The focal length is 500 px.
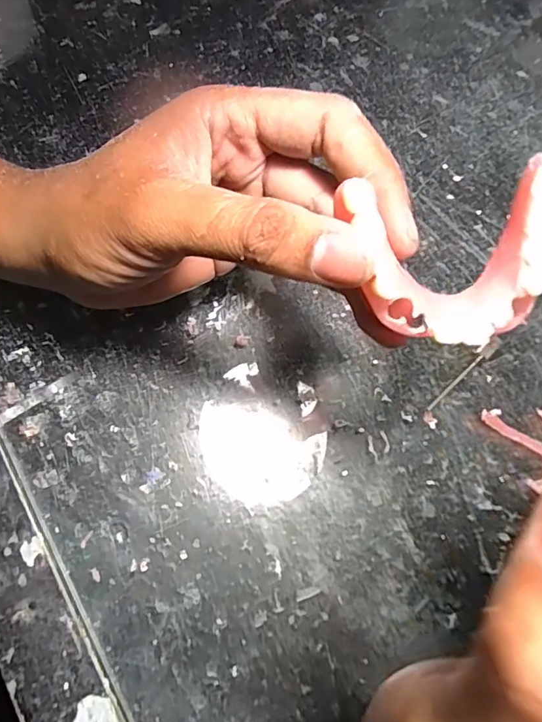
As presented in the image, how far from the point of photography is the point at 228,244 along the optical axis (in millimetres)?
136

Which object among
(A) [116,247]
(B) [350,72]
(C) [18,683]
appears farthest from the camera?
(B) [350,72]

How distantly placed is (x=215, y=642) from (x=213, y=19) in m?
0.346

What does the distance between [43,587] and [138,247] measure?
14.9cm

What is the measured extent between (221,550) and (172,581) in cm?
2.3

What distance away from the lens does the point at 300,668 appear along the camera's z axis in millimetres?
217

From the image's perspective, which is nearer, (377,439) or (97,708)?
(97,708)

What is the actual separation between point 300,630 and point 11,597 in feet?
0.376

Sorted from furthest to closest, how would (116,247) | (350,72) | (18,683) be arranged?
(350,72)
(18,683)
(116,247)

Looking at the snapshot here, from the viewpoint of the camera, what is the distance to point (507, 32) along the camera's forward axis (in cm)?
33.1

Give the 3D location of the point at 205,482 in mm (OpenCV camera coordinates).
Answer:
(-31, 51, 229)

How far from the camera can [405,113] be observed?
0.300 m

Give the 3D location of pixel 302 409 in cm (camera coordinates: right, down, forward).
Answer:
(1.2, 2.0, 24.4)

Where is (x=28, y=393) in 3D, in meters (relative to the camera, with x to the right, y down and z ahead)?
(-0.113, 0.015, 0.224)

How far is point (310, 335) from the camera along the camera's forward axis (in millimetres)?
253

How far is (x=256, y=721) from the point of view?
21.0cm

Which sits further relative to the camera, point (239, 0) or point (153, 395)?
point (239, 0)

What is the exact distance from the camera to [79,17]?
0.286 meters

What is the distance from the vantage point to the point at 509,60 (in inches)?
12.67

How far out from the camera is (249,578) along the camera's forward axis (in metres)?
0.223

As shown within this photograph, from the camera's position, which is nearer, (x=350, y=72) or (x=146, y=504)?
(x=146, y=504)

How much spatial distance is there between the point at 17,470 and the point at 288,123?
0.600ft

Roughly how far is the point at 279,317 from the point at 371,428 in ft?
0.215
